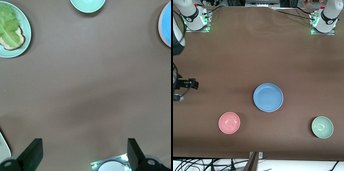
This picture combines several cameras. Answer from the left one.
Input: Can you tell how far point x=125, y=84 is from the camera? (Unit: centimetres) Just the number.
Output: 62.4
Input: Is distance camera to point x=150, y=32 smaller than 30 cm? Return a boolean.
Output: false
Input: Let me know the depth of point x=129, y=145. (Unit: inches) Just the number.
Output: 5.3
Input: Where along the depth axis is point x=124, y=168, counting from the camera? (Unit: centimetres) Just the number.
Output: 69.9
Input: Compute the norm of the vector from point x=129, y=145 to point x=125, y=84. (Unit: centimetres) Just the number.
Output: 51.0
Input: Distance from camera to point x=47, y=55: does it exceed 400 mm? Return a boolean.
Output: true
